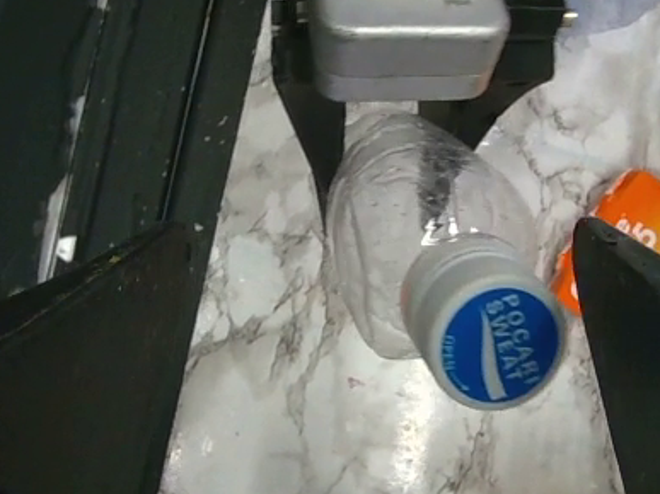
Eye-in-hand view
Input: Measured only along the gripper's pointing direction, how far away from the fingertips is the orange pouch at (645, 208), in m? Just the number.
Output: 0.16
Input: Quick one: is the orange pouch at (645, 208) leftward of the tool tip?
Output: No.
